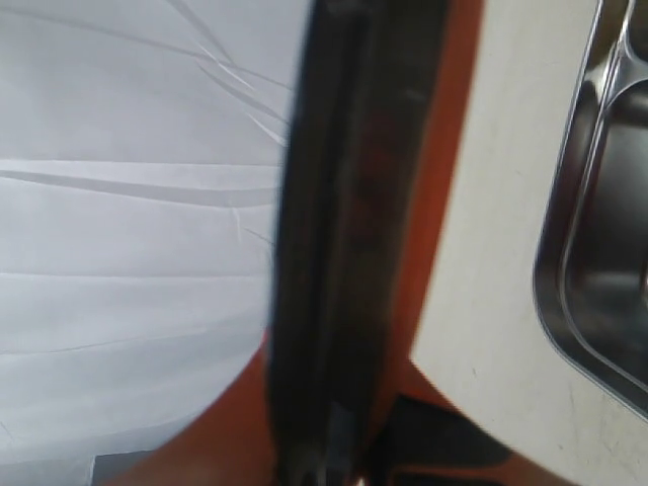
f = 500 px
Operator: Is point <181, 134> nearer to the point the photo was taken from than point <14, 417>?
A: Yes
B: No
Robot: A
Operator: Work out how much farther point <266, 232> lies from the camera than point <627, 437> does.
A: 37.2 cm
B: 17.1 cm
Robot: A
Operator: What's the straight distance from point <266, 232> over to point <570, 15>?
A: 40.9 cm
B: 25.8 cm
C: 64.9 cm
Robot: A
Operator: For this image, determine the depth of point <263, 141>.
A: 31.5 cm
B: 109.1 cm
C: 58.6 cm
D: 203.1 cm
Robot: C
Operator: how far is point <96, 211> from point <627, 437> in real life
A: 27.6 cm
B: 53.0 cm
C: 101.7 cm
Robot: B
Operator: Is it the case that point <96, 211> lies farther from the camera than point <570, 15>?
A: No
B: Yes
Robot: B
